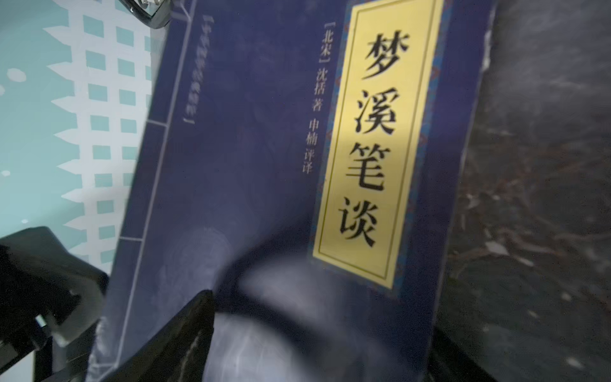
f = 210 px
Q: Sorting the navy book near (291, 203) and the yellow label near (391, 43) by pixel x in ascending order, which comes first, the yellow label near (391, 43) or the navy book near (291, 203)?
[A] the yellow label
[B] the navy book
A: B
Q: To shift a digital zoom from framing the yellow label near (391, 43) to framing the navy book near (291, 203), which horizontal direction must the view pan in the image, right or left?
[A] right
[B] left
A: B
